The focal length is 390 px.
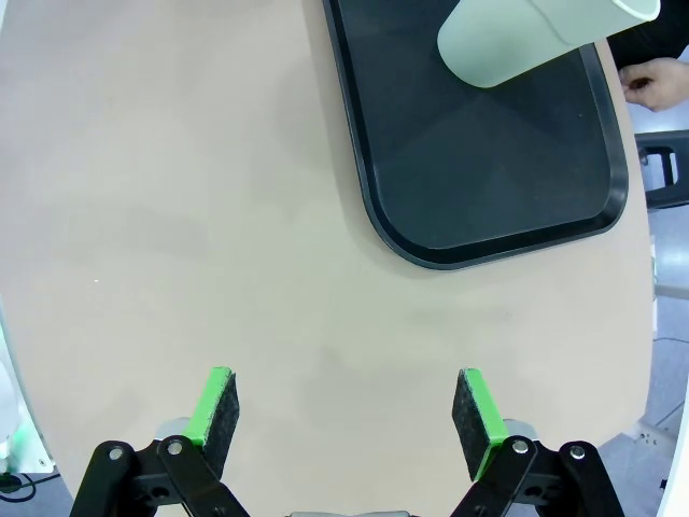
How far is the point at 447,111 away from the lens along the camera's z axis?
0.271 metres

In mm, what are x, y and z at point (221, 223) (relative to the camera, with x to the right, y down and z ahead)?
(-84, -29, 251)

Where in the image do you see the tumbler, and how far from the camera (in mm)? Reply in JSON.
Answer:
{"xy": [528, 37], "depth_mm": 180}

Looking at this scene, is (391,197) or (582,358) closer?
(391,197)

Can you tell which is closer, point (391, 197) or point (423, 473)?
point (391, 197)

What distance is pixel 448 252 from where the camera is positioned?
0.275 meters

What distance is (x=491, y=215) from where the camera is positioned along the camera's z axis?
282 mm

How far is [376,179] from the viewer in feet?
0.862

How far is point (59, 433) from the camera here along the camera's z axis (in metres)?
0.234

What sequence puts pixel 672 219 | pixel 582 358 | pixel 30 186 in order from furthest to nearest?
pixel 672 219 → pixel 582 358 → pixel 30 186

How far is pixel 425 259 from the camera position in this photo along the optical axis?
0.874 ft

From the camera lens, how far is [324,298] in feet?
0.878

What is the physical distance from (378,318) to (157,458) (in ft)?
0.670

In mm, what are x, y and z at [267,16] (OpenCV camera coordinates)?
(-59, -187, 245)

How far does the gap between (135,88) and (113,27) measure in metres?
0.065

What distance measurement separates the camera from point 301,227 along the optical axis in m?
0.262

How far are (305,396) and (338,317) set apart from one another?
6.4 cm

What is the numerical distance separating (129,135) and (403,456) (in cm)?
32.1
